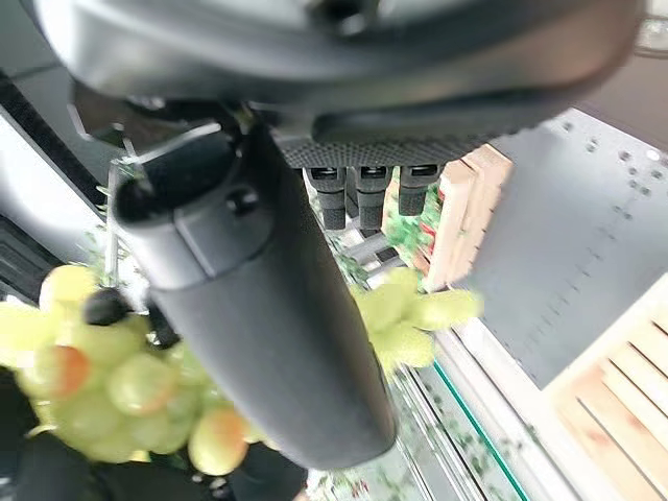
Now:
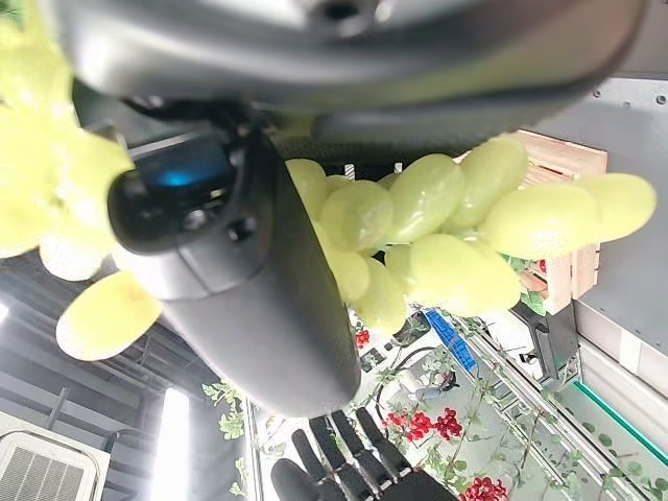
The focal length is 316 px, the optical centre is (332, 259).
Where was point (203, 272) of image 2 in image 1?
moved
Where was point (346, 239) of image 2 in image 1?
hidden
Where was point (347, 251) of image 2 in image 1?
hidden
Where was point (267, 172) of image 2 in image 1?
on the gripper
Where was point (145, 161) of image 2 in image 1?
on the gripper
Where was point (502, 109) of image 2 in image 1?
on the gripper
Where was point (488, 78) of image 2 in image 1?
on the gripper
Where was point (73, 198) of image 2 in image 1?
out of view
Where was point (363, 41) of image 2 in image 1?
on the gripper
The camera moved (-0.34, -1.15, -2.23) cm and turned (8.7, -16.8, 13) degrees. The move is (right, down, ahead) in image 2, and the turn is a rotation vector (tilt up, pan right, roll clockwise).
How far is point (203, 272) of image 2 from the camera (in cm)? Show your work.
Match in image 1: it moved, so can't triangulate
Estimated depth ≈ 5.3 cm
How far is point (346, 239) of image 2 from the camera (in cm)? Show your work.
Match in image 1: hidden, so can't triangulate
Estimated depth ≈ 10.2 cm
